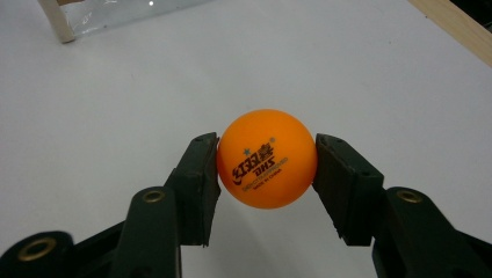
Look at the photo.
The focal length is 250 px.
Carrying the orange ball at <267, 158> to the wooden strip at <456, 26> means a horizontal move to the right in the frame.
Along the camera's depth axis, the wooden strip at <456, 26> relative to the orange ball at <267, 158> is farther.
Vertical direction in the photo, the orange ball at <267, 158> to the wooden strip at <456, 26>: up.
